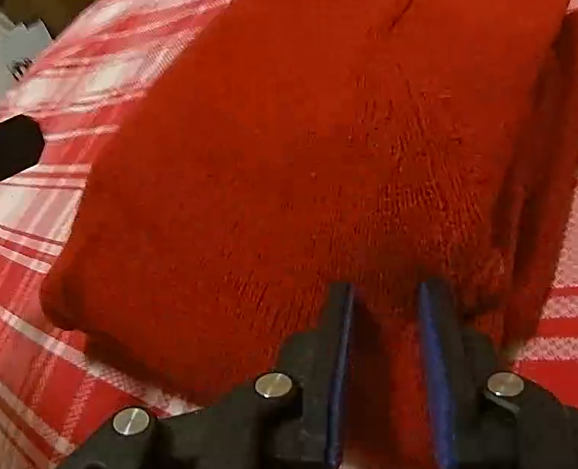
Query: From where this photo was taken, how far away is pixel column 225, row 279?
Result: That's 5.4 inches.
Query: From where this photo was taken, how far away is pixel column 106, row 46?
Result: That's 19.1 inches.
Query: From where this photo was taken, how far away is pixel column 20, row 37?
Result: That's 66.8 inches.
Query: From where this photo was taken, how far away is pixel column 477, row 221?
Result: That's 4.4 inches.
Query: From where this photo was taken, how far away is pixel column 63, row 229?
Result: That's 11.4 inches.
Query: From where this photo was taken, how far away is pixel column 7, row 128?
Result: That's 5.6 inches.
